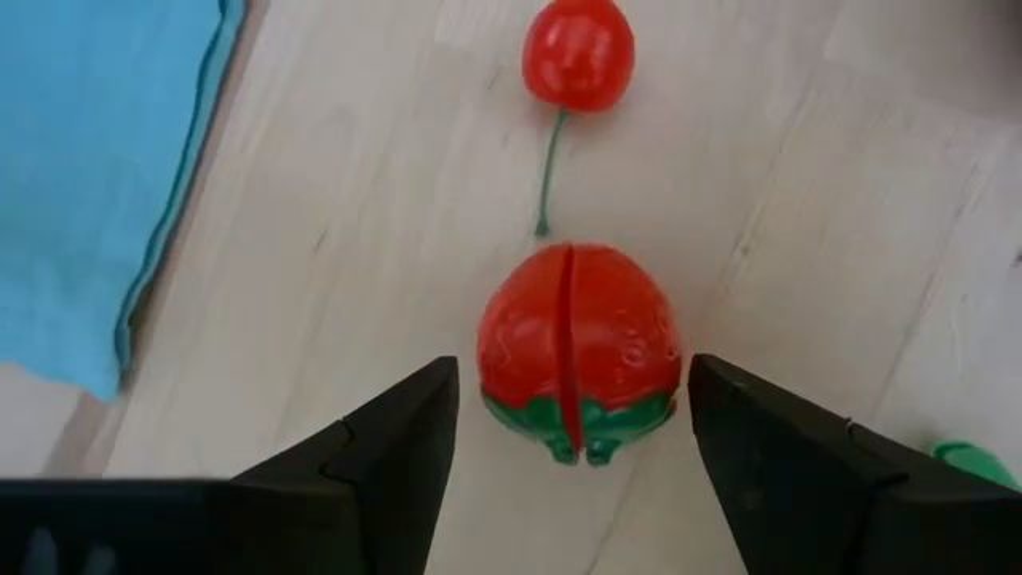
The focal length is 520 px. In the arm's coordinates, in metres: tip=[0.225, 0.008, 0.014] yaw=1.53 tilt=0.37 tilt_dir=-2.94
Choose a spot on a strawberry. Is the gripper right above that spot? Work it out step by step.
Strawberry: pixel (577, 347)
Spot straight below the gripper: (563, 383)
Gap right in the image ≈ 0.003 m
Gap up in the image ≈ 0.009 m
Image right, in the arm's axes = (cos(yaw), sin(yaw)) = (cos(1.53), sin(1.53)) = (0.041, 0.999)
Image up, in the arm's axes = (-sin(yaw), cos(yaw)) = (-0.999, 0.041)
Move = gap right × image right + gap up × image up = 0.003 × (0.041, 0.999) + 0.009 × (-0.999, 0.041) = (-0.009, 0.003) m
Goal = tip + move = (0.225, 0.008) + (-0.009, 0.003) = (0.216, 0.011) m
Distance to move = √((-0.009)² + 0.003²) = 0.009 m
Lined up (within 0.02 m)? 0.009 < 0.02, so yes
